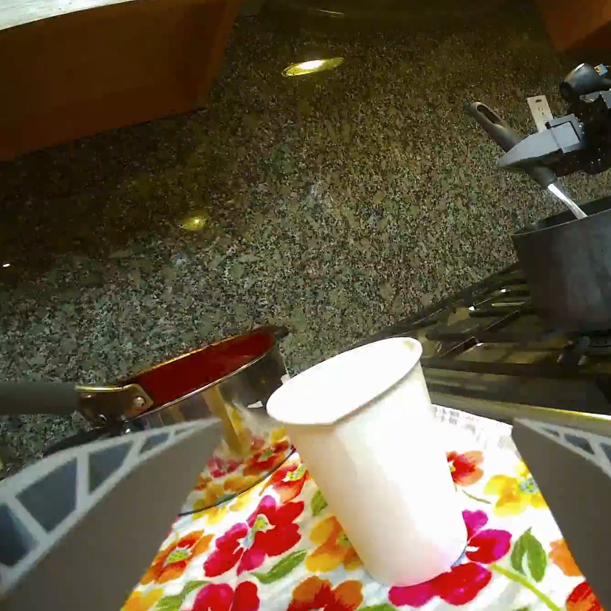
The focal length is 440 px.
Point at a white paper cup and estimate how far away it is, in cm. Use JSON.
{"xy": [375, 456], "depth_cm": 18.9}
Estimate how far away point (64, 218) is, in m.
0.567
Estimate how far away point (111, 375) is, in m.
0.585
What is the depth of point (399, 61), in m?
0.836
